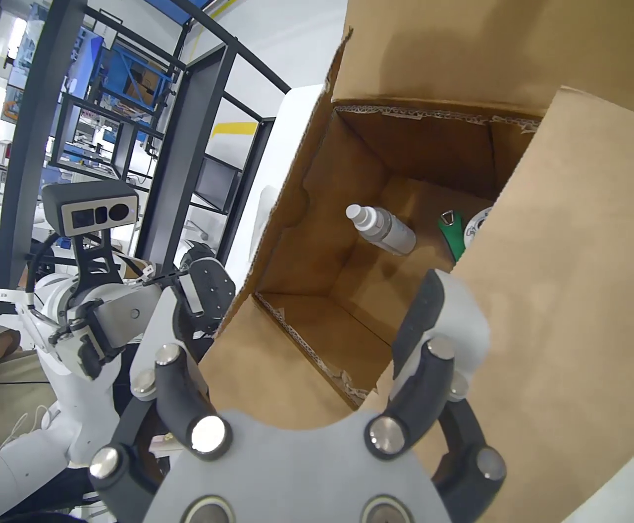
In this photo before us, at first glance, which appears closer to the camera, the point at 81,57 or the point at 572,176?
the point at 572,176

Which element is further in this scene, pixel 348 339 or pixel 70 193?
pixel 348 339

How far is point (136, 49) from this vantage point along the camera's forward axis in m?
2.288

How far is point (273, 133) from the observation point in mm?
582

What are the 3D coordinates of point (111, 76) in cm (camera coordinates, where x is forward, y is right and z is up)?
(224.4, -208.2, 186.9)

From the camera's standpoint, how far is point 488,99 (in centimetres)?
14.7

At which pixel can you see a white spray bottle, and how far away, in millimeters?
(382,231), 262 millimeters

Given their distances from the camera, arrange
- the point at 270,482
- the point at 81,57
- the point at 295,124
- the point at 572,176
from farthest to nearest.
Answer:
the point at 81,57 → the point at 295,124 → the point at 572,176 → the point at 270,482

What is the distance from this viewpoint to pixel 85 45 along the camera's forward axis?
198.7 centimetres

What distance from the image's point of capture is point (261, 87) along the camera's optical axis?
172.9 cm

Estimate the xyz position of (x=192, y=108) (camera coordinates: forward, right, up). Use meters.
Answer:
(0.684, -0.359, 0.439)

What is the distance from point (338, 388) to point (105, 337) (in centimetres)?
19.0

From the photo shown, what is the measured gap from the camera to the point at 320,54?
4.646ft

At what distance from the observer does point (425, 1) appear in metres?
0.160

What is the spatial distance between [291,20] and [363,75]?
2116 millimetres

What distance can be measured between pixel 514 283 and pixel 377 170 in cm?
25.2

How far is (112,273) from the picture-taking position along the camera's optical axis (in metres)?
0.236

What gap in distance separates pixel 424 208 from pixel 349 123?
0.493ft
